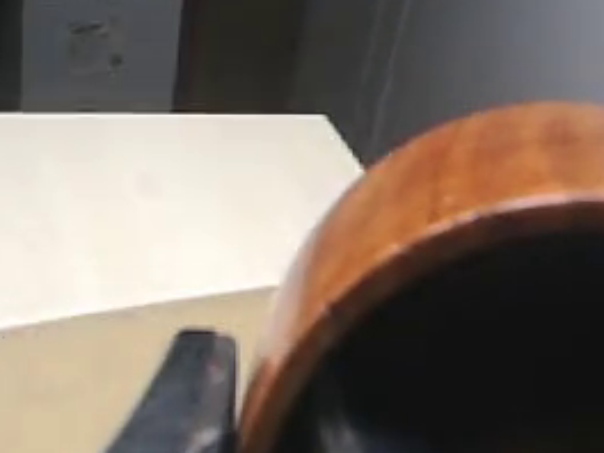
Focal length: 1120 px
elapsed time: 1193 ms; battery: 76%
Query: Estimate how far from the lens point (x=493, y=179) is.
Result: 0.098 meters.
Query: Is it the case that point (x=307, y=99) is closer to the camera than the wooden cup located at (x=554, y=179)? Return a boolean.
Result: False
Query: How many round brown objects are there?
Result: There is one round brown object.
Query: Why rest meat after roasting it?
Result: Resting lets the juices settle back into the meat, so less runs out when it is cut.
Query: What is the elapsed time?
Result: 1193 ms
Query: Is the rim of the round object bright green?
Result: No, the rim is a reddish-brown, wood-like colour.
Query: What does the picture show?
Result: A close-up of a round, brown wooden-looking object with a dark inside, next to a pale flat surface, with a dark gripper finger at the bottom and a grey background.
